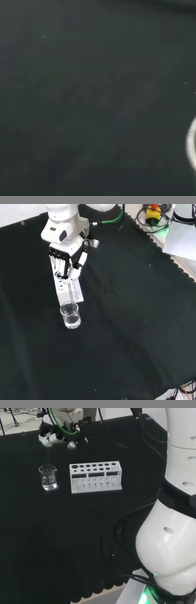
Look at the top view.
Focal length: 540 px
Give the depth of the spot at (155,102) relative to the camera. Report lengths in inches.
16.2 inches

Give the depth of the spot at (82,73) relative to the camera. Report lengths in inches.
18.0 inches

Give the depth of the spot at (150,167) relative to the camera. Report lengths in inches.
14.3 inches

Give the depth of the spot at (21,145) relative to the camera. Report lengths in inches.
16.1 inches

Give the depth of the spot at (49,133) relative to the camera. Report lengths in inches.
16.3 inches

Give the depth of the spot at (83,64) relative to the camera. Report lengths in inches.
18.4 inches

